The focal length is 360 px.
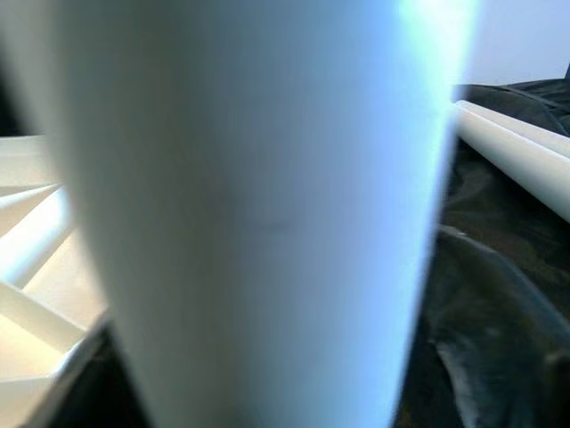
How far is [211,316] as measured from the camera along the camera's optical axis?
2.11 inches

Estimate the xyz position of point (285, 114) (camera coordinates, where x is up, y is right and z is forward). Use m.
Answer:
(0.012, 0.000, 0.044)

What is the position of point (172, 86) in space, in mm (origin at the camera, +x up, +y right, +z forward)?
(15, -14, 45)

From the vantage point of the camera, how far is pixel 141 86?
47 mm

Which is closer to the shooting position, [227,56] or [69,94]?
[227,56]

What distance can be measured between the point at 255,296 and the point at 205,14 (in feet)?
0.12

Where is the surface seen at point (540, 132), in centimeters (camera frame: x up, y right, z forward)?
(6.5, 21.6, 30.1)

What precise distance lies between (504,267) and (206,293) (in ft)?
0.16

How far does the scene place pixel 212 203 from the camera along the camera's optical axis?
4.8 centimetres

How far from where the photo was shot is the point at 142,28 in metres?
0.04

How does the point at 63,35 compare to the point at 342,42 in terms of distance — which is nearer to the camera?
the point at 342,42

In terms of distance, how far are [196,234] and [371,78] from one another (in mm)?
31

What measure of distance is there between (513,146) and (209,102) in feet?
1.01

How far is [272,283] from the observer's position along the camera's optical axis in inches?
1.99

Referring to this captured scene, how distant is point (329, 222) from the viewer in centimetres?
4.9

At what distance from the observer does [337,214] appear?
0.162 feet

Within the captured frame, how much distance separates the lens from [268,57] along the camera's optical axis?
0.04 m

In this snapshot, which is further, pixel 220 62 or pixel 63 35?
pixel 63 35

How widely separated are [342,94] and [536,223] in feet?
0.77

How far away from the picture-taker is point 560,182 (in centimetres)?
22.2
